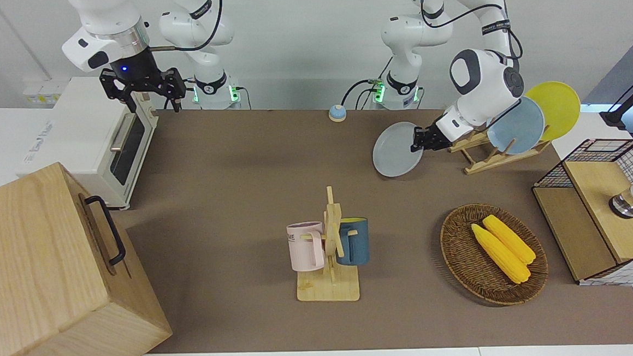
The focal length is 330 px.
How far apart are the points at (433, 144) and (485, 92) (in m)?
0.242
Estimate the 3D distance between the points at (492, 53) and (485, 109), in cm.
15.0
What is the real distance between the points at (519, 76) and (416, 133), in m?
0.282
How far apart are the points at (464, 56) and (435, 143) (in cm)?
26.2
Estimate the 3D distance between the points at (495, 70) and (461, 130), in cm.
15.6
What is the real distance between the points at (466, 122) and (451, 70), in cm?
13.7
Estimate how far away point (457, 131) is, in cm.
83.8
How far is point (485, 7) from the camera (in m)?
0.840
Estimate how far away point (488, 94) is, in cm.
76.6
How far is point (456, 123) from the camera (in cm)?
84.2
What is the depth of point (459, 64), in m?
0.820
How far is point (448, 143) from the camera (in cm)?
98.8
